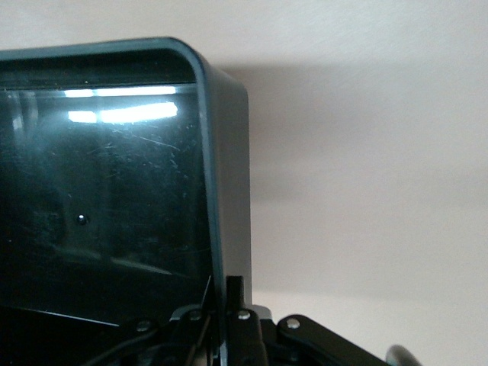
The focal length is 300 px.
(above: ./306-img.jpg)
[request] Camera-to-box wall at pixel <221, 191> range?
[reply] About 12.5cm.
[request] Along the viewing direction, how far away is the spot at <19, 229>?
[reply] About 27.6cm.
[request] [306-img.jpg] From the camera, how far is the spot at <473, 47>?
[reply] About 23.8cm.
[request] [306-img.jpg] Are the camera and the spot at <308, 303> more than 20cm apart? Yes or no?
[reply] Yes.
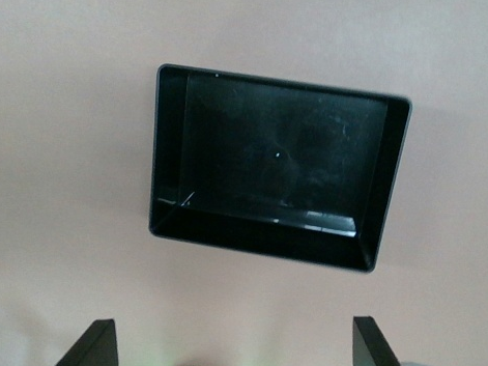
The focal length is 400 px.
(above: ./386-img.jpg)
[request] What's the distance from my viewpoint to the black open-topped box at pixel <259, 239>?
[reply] About 60.6cm.
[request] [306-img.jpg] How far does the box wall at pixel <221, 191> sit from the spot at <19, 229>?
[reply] About 25.7cm.
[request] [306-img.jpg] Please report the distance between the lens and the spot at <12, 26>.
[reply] About 27.7cm.
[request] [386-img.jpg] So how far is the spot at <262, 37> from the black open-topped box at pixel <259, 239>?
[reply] About 30.0cm.
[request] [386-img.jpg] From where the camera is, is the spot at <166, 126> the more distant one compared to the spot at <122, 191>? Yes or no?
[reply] No.
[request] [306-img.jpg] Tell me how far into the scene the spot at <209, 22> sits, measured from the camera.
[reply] About 25.5cm.
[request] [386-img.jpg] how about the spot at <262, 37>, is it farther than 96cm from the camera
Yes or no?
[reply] No.
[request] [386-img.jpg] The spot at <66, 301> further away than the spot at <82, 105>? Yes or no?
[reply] Yes.
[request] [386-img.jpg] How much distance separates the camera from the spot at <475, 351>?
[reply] About 65.3cm.
